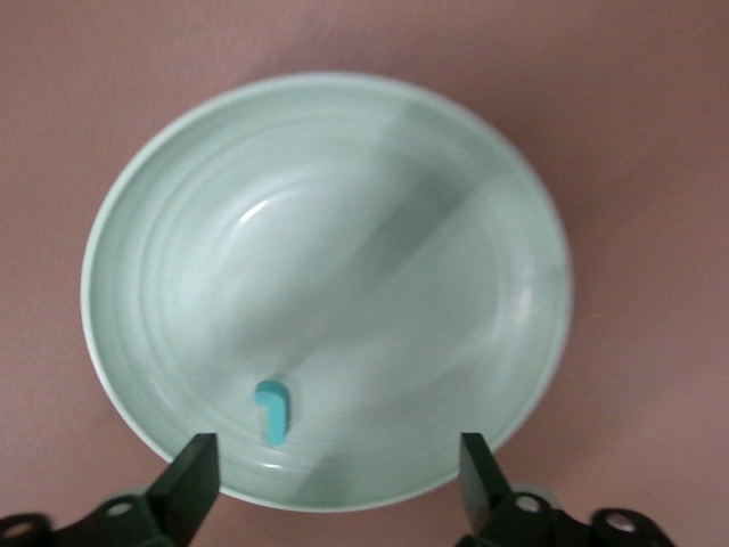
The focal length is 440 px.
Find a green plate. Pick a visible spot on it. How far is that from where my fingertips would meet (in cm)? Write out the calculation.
Where the fingertips would meet: pixel (340, 445), depth ≈ 16.4 cm
Green plate: pixel (343, 184), depth ≈ 18.1 cm
Forward = object depth - fingertip depth = 18.1 - 16.4 = 1.7 cm
Right of the fingertips ≈ 0.0 cm
Down from the fingertips ≈ -10.1 cm
Distance = √(forward² + right² + down²) = √(1.7² + 0.0² + (-10.1)²) = 10.2 cm
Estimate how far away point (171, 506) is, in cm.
11.6
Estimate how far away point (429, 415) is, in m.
0.220
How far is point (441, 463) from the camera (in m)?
0.218
